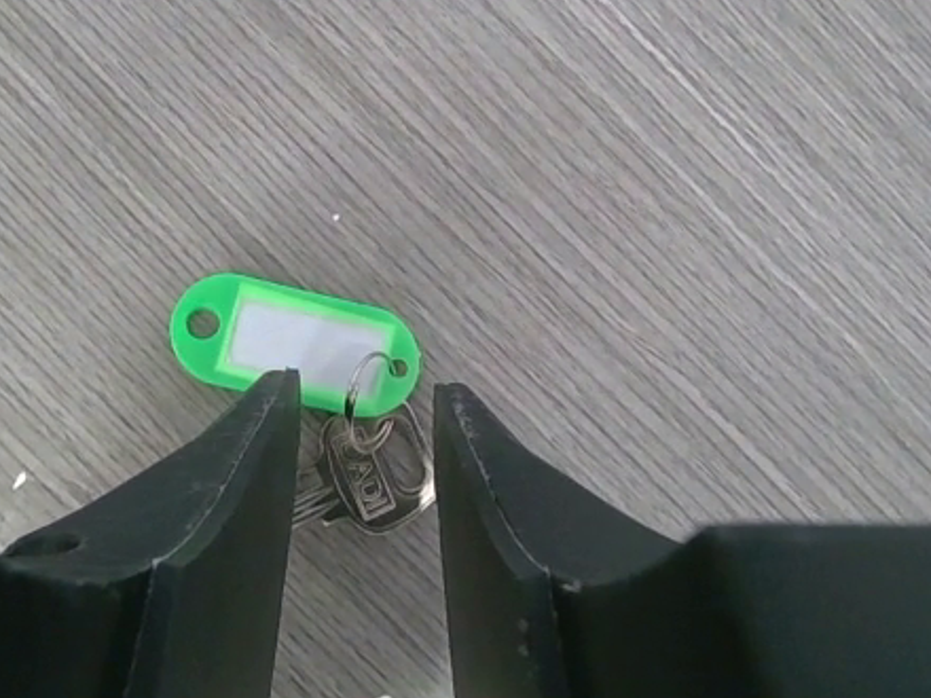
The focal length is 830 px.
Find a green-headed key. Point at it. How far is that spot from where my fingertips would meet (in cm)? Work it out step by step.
Where the fingertips would meet: at (360, 406), depth ≈ 14.9 cm
Green-headed key: at (238, 326), depth ≈ 16.0 cm
Ahead = object depth − fingertip depth = 16.0 − 14.9 = 1.1 cm
Right of the fingertips ≈ -2.4 cm
Down from the fingertips ≈ -1.4 cm
Straight-line distance = √(ahead² + right² + down²) = √(1.1² + (-2.4)² + (-1.4)²) = 3.0 cm
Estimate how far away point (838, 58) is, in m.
0.194
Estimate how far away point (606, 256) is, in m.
0.177
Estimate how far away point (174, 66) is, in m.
0.167
